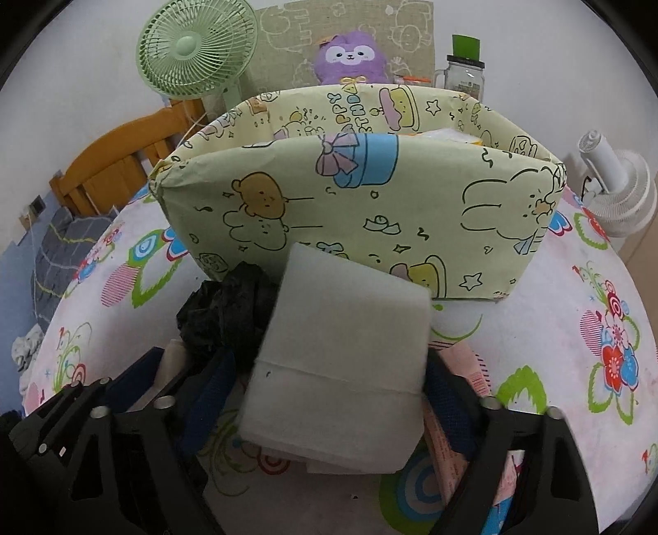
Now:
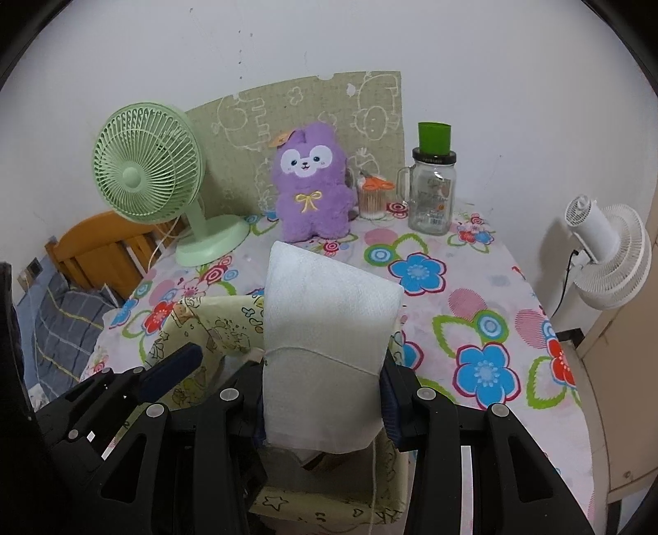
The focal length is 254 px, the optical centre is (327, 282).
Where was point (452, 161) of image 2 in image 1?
[481, 67]
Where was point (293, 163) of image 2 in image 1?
[338, 55]
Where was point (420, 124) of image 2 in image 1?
[454, 36]
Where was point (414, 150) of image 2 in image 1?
[448, 55]
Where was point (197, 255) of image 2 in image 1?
hidden
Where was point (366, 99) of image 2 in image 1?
[403, 18]
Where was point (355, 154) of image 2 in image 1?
[390, 62]
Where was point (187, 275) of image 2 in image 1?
hidden
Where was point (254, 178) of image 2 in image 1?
[292, 76]
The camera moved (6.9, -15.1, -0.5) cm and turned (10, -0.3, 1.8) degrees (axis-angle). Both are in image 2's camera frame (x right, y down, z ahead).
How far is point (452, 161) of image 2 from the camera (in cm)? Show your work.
Same point in image 1: (481, 67)
Lens distortion: too large to triangulate
Estimated depth ~ 32.0 cm
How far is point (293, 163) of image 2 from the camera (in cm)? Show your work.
Same point in image 1: (338, 55)
Lens distortion: too large to triangulate
Estimated depth ~ 39.8 cm
